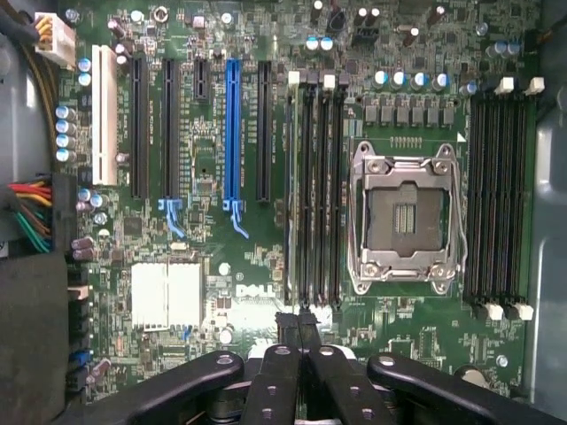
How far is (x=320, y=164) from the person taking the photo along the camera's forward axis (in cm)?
23.4

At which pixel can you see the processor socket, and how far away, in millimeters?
[407, 216], 236 millimeters

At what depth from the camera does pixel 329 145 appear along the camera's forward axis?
234mm

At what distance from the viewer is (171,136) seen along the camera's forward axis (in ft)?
0.741

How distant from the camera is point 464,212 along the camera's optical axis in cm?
24.0

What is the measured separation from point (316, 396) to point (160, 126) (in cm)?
19.6

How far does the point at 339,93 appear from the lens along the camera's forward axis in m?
0.221

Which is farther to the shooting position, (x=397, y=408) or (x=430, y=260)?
(x=430, y=260)

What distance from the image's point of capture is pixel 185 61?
0.754 feet

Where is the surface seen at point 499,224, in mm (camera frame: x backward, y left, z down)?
(-238, -149, 5)

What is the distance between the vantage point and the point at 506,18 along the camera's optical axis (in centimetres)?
23.5

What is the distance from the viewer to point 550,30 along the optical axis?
21.7 centimetres

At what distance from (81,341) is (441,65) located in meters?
0.306

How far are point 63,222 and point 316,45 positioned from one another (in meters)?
0.196

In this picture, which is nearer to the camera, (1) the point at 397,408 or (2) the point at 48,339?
(1) the point at 397,408

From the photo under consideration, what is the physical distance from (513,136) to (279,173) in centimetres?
16.2

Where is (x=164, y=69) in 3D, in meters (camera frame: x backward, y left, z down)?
(-0.221, 0.076, -0.094)
